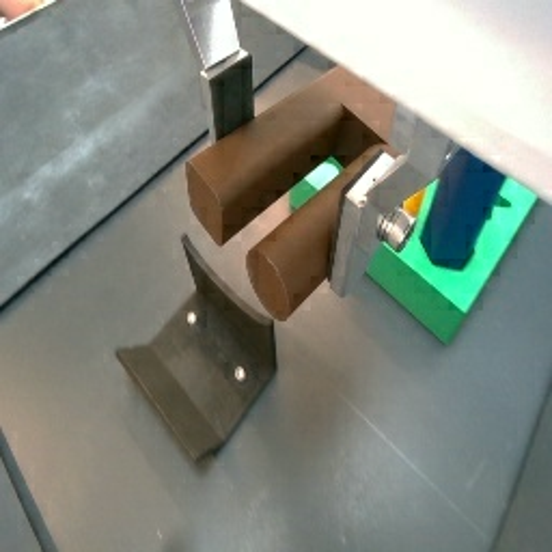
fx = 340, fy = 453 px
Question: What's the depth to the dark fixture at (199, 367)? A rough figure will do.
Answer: 348 millimetres

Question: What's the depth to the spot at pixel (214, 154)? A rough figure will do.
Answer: 144 millimetres

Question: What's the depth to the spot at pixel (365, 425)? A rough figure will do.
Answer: 317 millimetres

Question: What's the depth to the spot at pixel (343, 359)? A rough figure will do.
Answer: 349 millimetres

